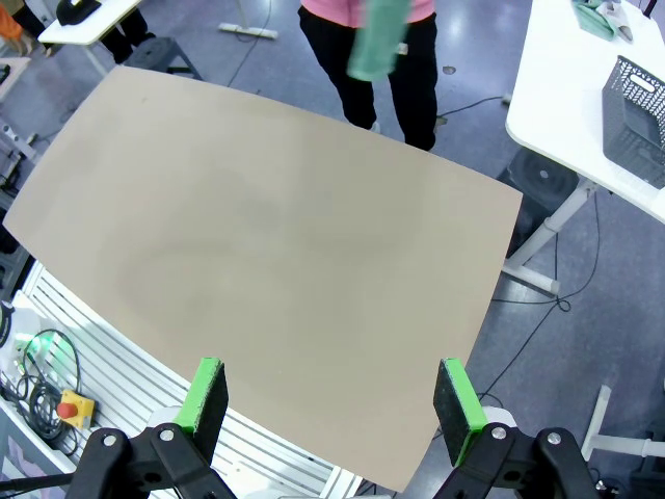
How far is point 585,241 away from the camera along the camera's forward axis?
5.006ft

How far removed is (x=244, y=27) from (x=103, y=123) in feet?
5.769

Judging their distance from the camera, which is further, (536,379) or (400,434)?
(536,379)

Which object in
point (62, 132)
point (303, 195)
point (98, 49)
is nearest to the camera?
point (303, 195)

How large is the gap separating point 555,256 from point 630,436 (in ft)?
3.126

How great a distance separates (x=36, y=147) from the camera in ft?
6.769

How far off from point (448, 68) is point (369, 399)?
6.645 ft

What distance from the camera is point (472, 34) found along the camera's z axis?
6.787ft

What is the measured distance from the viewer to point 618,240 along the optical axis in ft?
4.955

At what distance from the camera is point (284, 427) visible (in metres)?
0.569

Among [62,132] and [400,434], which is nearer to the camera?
[400,434]

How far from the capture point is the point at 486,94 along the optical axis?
6.141 feet

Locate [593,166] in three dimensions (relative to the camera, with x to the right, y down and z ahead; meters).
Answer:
(0.594, -0.207, 0.700)

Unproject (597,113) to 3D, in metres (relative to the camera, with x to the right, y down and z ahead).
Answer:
(0.679, -0.369, 0.748)

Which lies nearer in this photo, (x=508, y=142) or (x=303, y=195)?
(x=303, y=195)

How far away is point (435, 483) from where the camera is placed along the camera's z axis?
1.256 meters

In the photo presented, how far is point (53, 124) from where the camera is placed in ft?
6.979

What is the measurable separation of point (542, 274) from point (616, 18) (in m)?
1.118

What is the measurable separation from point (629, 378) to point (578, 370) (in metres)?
0.316

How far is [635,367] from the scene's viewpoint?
4.246 feet

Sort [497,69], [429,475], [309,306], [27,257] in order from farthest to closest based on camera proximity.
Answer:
[497,69], [27,257], [429,475], [309,306]

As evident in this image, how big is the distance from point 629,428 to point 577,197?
47.19 inches

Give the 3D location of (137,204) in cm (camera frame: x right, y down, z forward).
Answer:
(-42.6, -11.5, 73.8)
